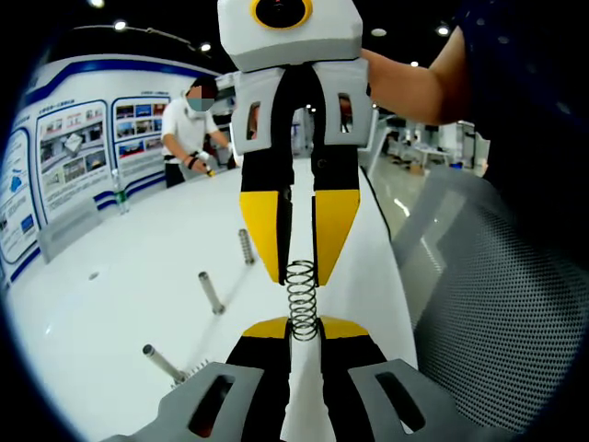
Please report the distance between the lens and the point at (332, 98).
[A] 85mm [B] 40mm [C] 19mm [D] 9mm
A

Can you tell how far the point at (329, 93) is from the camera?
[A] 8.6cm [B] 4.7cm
A

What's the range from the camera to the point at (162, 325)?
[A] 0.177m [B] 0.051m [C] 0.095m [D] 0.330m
A

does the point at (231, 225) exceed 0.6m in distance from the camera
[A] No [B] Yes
A

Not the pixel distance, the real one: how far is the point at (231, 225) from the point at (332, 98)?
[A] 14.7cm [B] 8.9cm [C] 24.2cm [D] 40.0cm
D

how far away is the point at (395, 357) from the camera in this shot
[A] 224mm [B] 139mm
B

